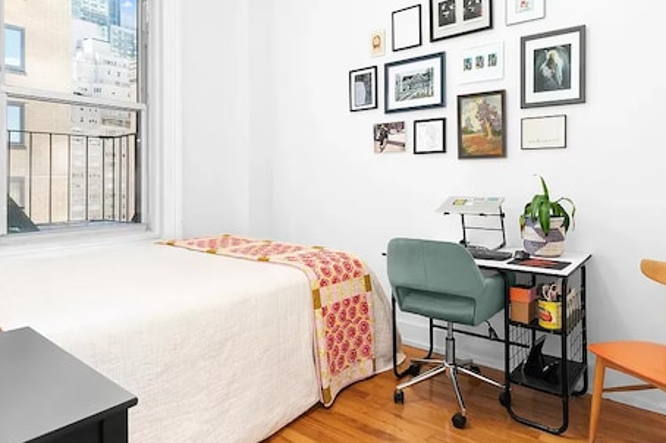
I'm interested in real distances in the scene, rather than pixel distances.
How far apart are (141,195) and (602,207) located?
296 cm

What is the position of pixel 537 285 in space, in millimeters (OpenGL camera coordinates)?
(1002, -308, -2285)

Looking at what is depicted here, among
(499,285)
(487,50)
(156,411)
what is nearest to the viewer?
(156,411)

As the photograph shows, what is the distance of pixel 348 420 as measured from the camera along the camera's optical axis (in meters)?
2.21

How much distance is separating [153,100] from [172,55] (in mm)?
353

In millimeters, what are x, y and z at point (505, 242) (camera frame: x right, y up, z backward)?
(961, -115, -2592)

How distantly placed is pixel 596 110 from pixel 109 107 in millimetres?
3014

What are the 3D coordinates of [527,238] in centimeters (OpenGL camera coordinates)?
(95, -8, -227)

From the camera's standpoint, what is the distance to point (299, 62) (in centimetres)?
359

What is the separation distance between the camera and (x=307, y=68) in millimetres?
3539

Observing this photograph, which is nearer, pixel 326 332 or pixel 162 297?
pixel 162 297

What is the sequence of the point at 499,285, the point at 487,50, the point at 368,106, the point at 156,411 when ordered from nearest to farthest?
the point at 156,411 < the point at 499,285 < the point at 487,50 < the point at 368,106

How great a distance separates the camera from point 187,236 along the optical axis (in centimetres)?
357

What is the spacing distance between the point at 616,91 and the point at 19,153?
335cm

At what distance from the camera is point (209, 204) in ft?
12.0

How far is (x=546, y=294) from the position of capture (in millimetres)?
2096

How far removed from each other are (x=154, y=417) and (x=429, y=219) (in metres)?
1.88

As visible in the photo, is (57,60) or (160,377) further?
(57,60)

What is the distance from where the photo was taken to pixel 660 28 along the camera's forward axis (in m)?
2.06

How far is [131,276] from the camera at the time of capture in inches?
89.0

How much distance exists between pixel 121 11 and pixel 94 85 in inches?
22.9

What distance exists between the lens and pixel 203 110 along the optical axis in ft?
11.7

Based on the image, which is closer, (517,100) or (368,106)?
(517,100)
